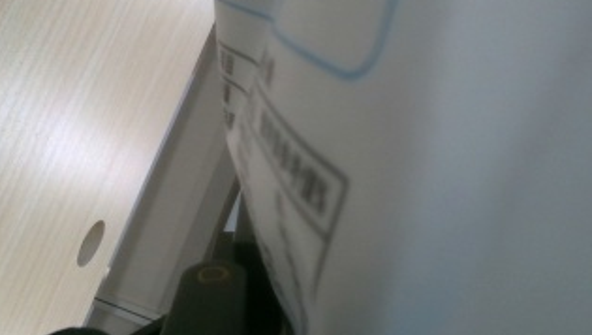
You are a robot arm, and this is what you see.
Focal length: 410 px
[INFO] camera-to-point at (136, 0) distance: 31.7 centimetres
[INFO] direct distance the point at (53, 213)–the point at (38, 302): 7.8 centimetres
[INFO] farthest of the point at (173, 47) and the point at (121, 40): The point at (173, 47)
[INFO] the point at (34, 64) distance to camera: 22.0 centimetres
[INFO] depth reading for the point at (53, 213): 28.8 centimetres
